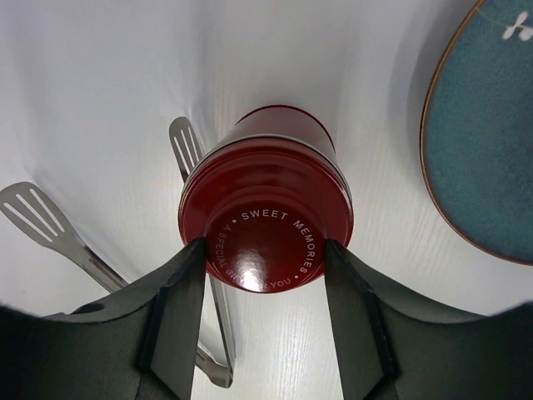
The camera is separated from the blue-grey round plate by 22 cm.
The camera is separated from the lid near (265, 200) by 13 cm.
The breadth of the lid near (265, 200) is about 7 cm.
